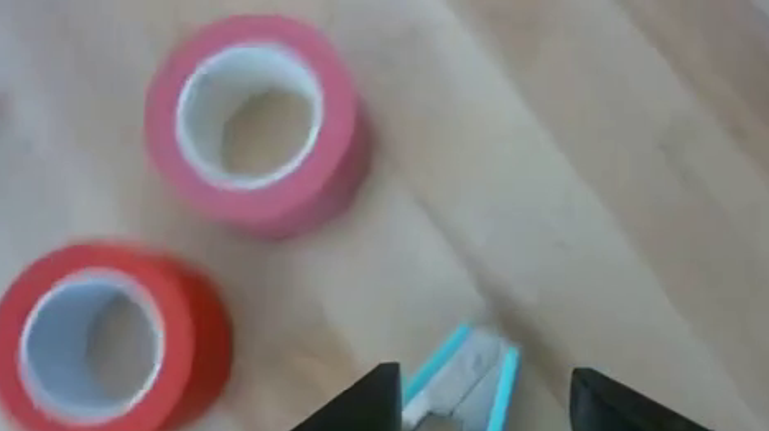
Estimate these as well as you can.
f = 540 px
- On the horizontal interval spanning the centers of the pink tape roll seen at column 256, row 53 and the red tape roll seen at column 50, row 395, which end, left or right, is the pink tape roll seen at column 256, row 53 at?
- right
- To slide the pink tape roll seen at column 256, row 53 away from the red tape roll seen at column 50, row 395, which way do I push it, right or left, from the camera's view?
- right
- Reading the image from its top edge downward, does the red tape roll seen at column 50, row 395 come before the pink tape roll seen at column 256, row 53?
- no
